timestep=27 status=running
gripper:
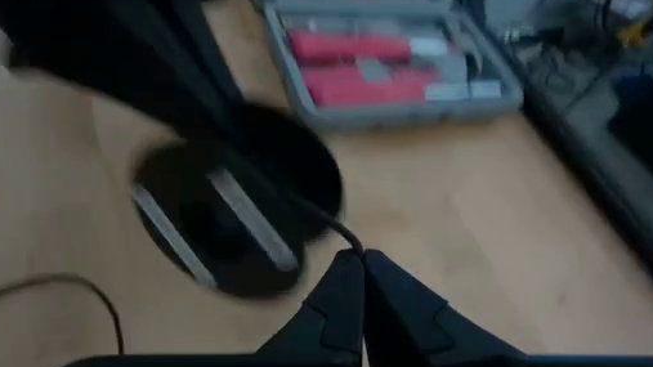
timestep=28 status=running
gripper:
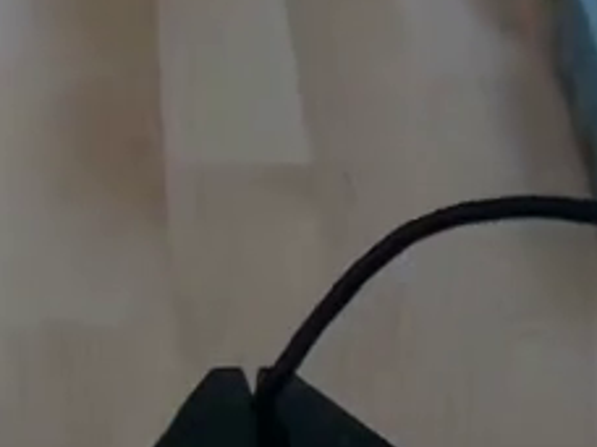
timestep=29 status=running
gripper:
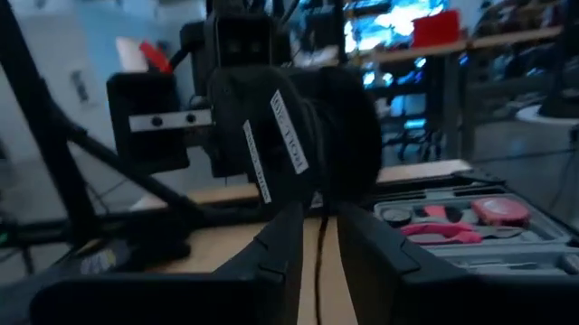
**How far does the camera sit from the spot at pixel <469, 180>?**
0.497 m

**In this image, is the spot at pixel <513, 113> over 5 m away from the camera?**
no

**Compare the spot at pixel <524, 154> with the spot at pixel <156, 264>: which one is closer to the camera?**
the spot at pixel <156, 264>

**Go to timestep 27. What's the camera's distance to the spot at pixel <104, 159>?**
0.245 m

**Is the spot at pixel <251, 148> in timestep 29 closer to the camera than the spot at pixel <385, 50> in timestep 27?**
yes

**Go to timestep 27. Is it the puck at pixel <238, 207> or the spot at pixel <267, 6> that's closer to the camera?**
the puck at pixel <238, 207>

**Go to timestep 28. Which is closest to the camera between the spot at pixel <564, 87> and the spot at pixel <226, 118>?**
the spot at pixel <226, 118>

